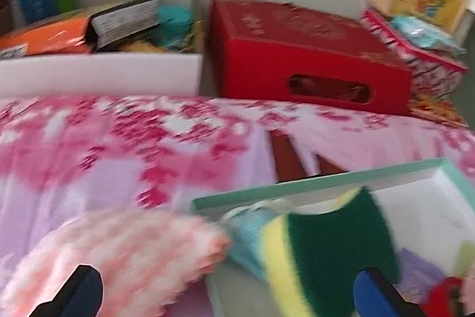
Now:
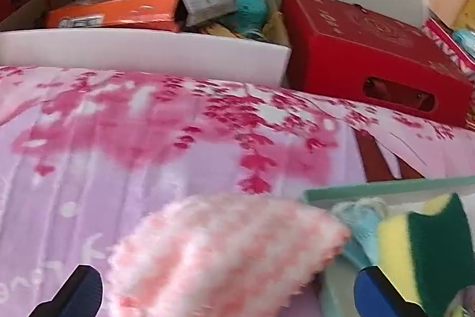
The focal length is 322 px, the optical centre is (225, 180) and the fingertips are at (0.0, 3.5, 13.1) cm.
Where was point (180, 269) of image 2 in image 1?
[50, 281]
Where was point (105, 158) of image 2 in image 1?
[19, 183]
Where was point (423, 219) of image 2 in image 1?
[308, 219]
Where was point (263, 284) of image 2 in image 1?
[131, 295]
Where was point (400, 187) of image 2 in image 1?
[310, 185]
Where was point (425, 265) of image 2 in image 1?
[312, 267]
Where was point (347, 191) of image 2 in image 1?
[245, 195]
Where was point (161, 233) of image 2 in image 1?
[41, 250]
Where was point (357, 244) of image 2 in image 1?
[246, 249]
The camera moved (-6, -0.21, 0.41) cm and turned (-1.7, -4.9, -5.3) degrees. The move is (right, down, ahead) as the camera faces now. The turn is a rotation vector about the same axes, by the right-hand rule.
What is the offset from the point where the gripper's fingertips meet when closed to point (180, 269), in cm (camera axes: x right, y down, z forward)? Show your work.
Same point in image 1: (50, 281)
Lens distortion: too large to triangulate
Estimated depth ≈ 14.0 cm
Right of the camera = (x - centre x) × depth / focal length = (180 - 225) × 14.0 / 322 = -2.0 cm
Down from the camera = (y - centre y) × depth / focal length = (269 - 180) × 14.0 / 322 = 3.9 cm
Offset = (right, down, depth) - fingertips = (-2.0, 3.9, 14.0) - (0.0, 3.5, 13.1) = (-2.0, 0.4, 0.9) cm
Between the fingers? maybe
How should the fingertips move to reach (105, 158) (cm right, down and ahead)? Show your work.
Same point in image 1: (19, 183)
Lens distortion: too large to triangulate
Estimated depth ≈ 24.8 cm
Right of the camera ≈ -9.7 cm
Down from the camera ≈ -1.8 cm
Offset = (right, down, depth) - fingertips = (-9.7, -1.8, 24.8) - (0.0, 3.5, 13.1) = (-9.7, -5.3, 11.7) cm
Between the fingers? no
